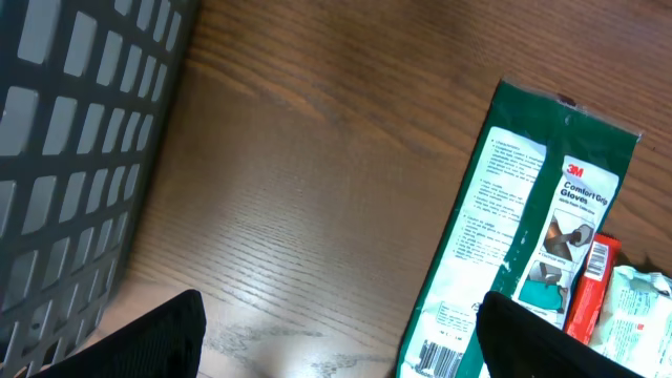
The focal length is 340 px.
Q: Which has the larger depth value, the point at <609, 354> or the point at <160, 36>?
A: Probably the point at <609, 354>.
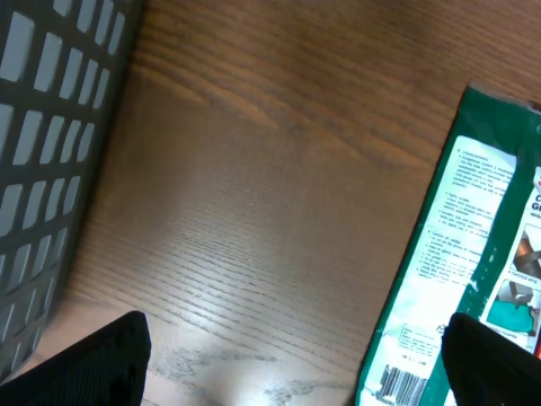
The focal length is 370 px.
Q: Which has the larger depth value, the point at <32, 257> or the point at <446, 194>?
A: Probably the point at <446, 194>.
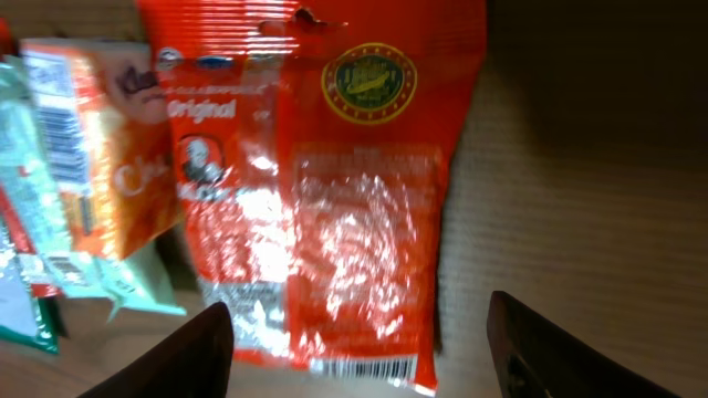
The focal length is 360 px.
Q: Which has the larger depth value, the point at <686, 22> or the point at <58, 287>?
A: Probably the point at <58, 287>.
